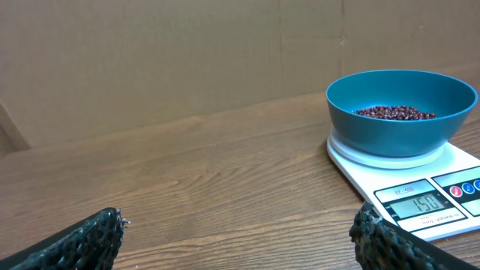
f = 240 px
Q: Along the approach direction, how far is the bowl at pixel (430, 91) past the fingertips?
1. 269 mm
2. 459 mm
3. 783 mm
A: 1
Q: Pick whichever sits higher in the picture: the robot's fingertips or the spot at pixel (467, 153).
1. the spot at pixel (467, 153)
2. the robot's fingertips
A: 1
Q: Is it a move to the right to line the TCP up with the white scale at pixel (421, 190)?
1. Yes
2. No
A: 1
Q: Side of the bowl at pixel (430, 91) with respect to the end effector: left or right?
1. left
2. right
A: 2
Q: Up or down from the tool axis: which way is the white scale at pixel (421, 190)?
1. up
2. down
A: 2
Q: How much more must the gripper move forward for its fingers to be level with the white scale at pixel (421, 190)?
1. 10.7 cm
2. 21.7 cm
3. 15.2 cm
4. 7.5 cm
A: 3
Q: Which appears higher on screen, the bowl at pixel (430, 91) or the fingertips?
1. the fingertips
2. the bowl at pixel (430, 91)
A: 2
